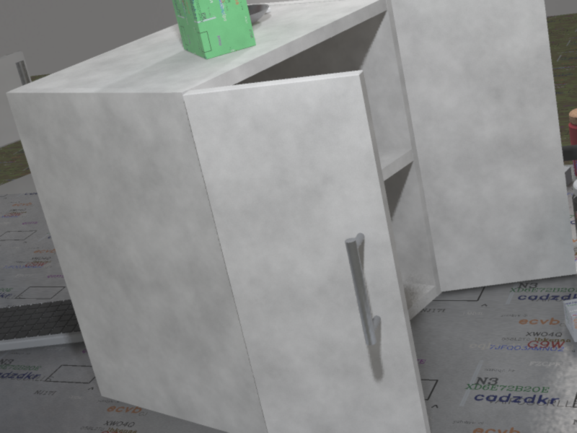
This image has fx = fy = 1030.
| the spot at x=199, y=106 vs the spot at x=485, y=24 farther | spot at x=485, y=24 |
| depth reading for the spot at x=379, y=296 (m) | 1.03 |
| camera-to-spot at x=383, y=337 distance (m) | 1.05 |
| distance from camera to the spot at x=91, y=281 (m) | 1.26 |
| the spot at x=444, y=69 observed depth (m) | 1.31 |
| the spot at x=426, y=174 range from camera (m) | 1.36 |
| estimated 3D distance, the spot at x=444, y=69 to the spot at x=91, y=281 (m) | 0.51 |
